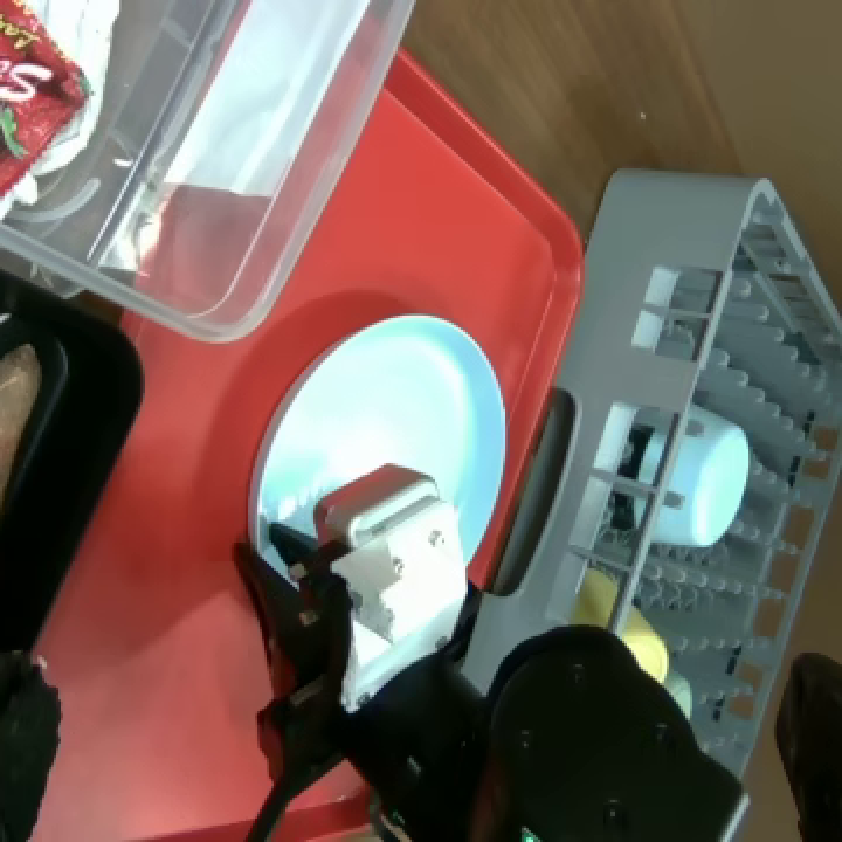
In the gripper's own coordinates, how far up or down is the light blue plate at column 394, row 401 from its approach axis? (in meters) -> It's 0.100 meters down in the gripper's frame.
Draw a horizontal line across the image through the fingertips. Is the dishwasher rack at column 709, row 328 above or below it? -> In the image, the dishwasher rack at column 709, row 328 is above the fingertips.
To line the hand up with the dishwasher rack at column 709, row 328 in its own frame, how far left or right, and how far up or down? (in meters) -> The gripper should go 0.184 meters right and 0.084 meters down.
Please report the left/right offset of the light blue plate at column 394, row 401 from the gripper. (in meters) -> Roughly 0.013 meters left.
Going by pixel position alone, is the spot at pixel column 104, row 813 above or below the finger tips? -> The spot at pixel column 104, row 813 appears below the finger tips in the picture.
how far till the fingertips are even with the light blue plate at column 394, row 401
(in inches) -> That'd be 12.1 inches.
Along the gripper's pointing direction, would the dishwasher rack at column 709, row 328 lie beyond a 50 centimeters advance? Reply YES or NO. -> NO.
